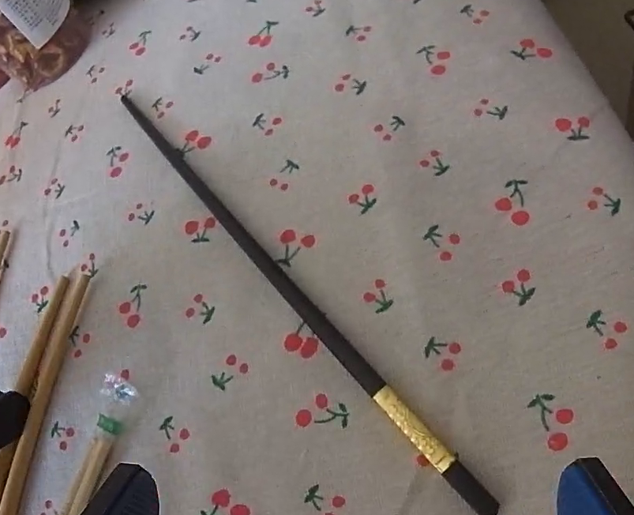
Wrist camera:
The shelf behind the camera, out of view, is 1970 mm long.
Camera distance of point x=201, y=247 in centimeters?
Answer: 22.9
Taking point x=596, y=129 as the closer one, how much farther is point x=182, y=138 in centimeters?
Answer: 5.6
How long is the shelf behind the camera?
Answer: 1970 mm long.
If you stretched a string from point x=355, y=146 straight to the black chopstick at pixel x=298, y=299, how long would it be in centimeters?
Answer: 6.7
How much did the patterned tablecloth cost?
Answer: I can't tell the tablecloth's price from this photo.
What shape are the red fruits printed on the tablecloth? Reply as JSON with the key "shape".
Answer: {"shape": "round"}
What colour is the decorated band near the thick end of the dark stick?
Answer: The decorated band is gold.
